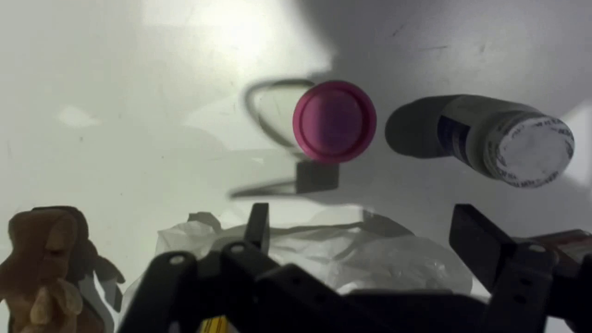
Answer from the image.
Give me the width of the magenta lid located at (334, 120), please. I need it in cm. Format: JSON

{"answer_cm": 5.0}

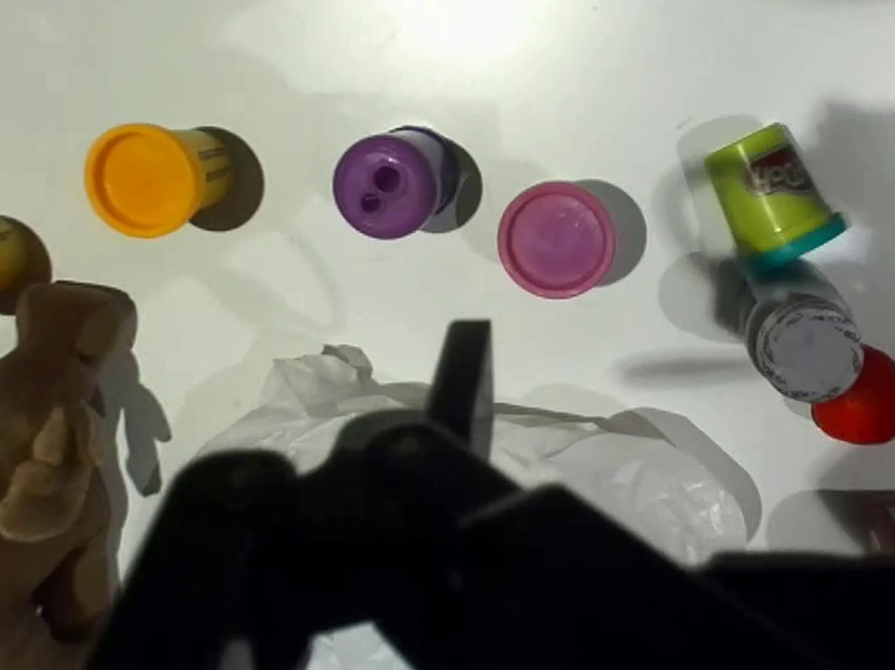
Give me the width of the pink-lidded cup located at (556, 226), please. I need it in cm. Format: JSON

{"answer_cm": 5.0}

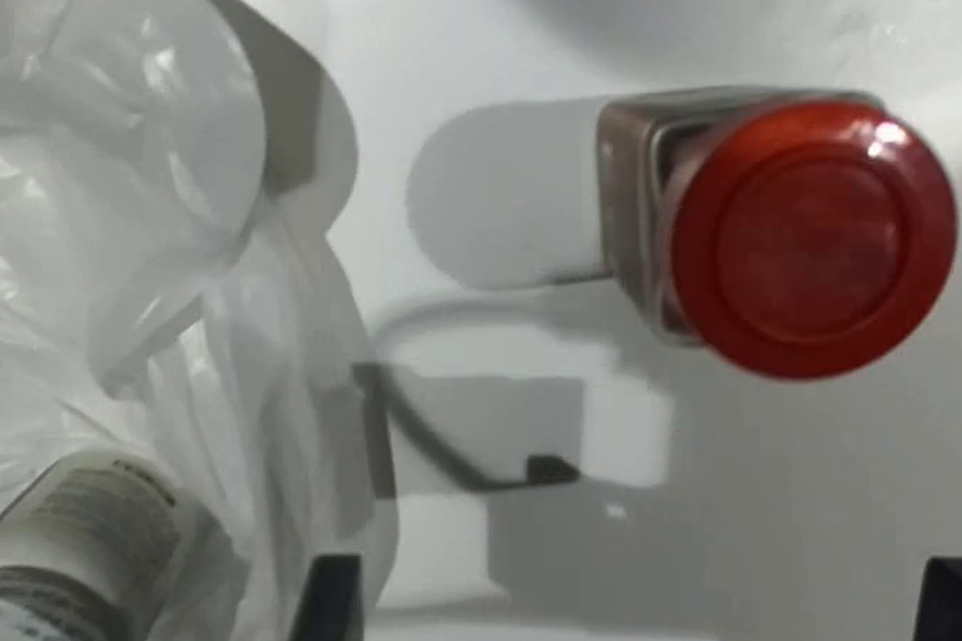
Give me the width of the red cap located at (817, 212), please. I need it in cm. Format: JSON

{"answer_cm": 4.3}

